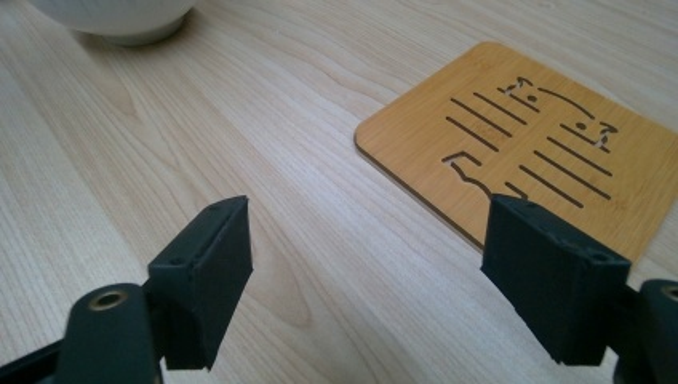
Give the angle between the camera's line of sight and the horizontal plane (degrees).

57 deg

